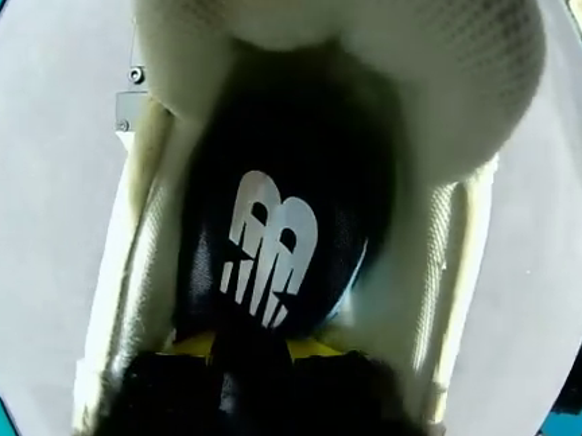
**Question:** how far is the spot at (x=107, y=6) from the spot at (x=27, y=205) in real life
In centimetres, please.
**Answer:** roughly 14.1 cm

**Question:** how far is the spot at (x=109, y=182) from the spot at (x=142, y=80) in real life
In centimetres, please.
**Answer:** roughly 7.3 cm

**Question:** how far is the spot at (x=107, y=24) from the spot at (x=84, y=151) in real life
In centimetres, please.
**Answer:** roughly 8.4 cm

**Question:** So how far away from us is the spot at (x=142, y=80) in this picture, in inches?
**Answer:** roughly 3.0 in

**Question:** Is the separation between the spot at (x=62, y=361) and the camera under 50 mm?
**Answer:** no

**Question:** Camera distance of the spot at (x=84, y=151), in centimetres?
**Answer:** roughly 12.3 cm

